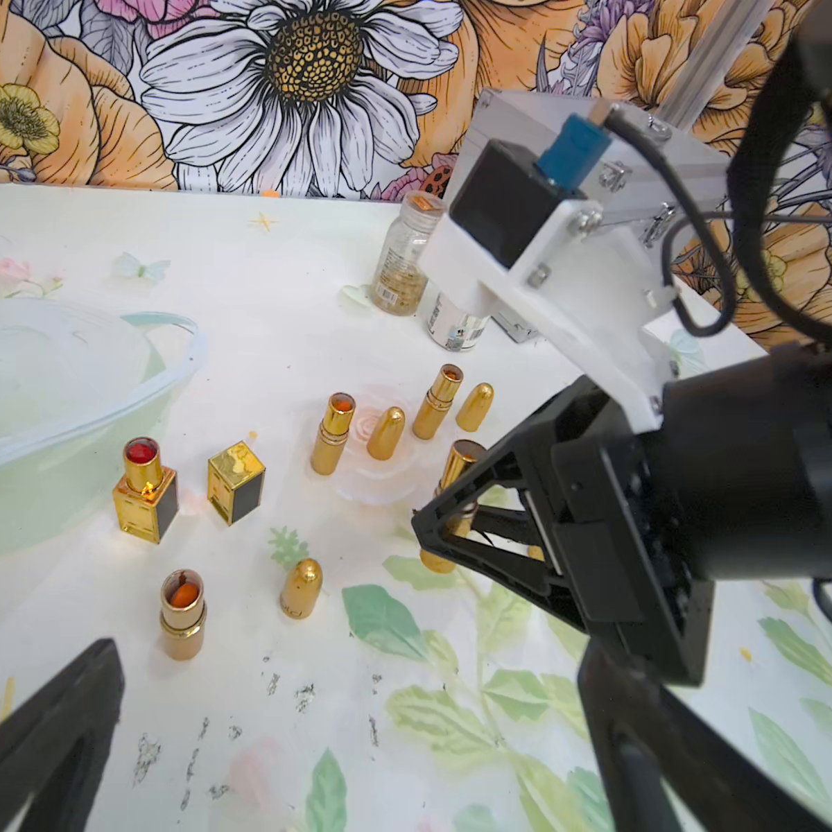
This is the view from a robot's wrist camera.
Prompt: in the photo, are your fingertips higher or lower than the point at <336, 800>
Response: The fingertips are higher in the photo.

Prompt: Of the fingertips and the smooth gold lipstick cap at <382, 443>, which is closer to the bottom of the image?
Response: The fingertips are closer to the bottom edge than the smooth gold lipstick cap at <382, 443>.

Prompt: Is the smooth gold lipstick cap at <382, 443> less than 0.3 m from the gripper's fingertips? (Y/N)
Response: Y

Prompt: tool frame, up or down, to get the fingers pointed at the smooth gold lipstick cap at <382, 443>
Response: Move the gripper down.

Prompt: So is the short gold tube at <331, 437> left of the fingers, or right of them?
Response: It's left for the short gold tube at <331, 437>.

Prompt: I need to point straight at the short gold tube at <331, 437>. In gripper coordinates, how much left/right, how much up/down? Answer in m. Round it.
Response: Go 0.02 m to the left and 0.06 m down.

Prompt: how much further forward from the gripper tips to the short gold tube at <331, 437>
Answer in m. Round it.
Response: 0.19 m.

